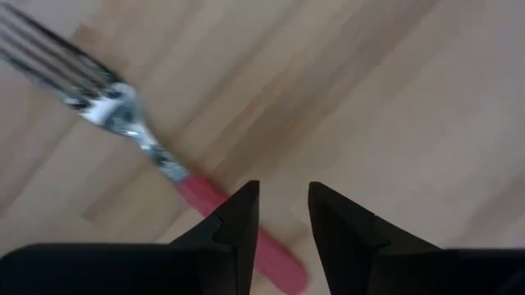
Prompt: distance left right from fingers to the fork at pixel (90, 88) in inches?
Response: left 3.7 inches

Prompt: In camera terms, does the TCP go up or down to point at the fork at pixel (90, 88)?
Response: up

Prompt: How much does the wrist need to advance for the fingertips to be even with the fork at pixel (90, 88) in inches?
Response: 1.2 inches

